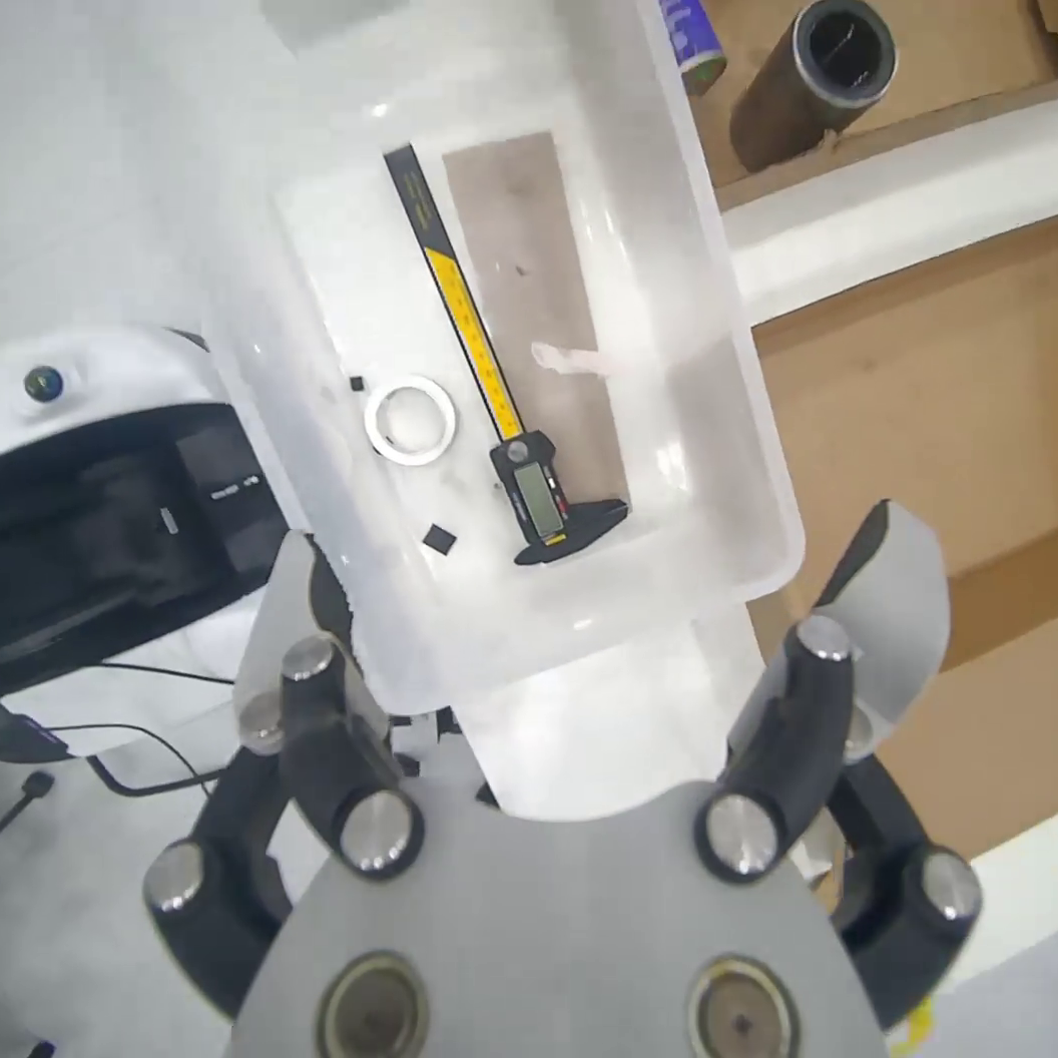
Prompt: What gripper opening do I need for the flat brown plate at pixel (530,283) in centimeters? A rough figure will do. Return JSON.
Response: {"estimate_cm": 6}

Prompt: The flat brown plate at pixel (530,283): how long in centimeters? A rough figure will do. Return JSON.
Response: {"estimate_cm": 20}

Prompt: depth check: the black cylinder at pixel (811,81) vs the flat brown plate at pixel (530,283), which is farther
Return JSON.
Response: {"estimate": "flat brown plate"}

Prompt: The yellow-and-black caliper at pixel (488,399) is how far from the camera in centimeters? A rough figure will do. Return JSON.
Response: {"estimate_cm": 27}

